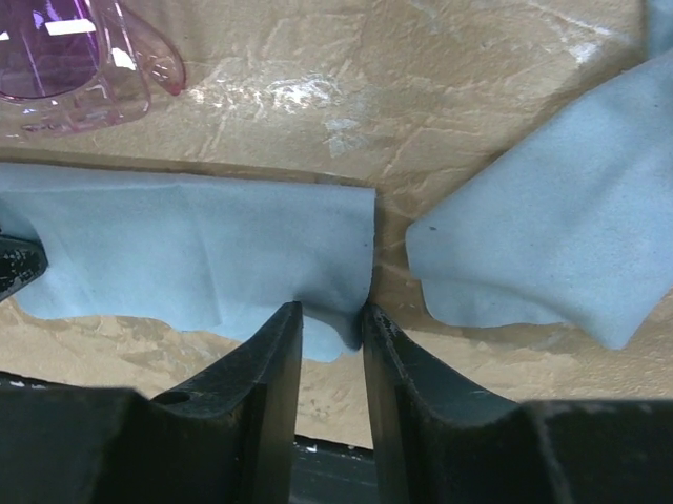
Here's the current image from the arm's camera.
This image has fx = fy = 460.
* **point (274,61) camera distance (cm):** 11.1
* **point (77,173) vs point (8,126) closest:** point (8,126)
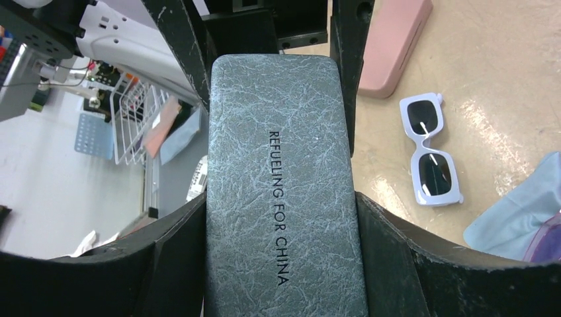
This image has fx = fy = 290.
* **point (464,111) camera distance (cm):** 34.6
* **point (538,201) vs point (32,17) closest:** point (538,201)
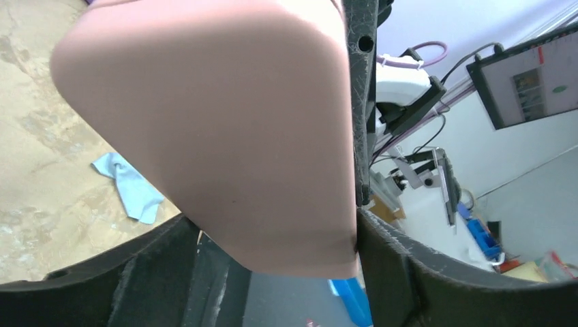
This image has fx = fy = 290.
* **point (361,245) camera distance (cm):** 13.0
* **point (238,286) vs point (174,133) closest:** point (174,133)
